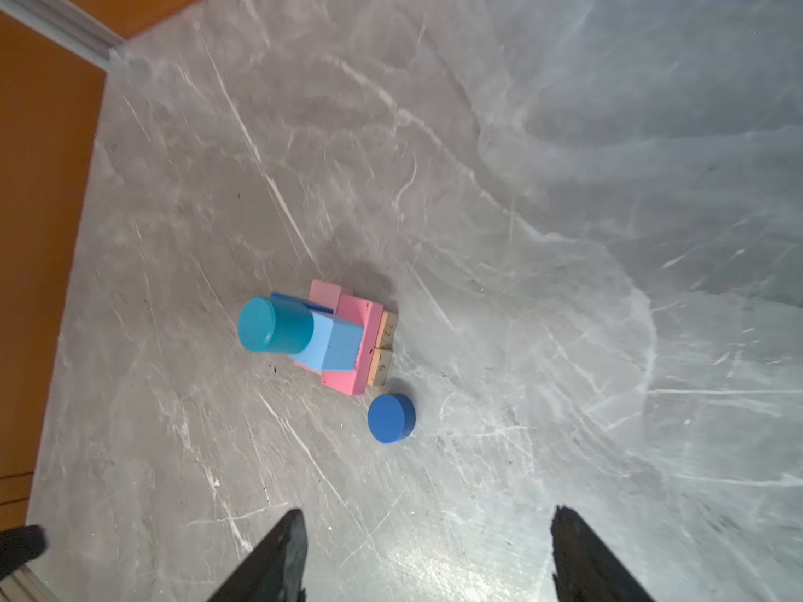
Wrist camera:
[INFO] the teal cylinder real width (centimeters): 2.8
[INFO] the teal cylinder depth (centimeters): 19.9
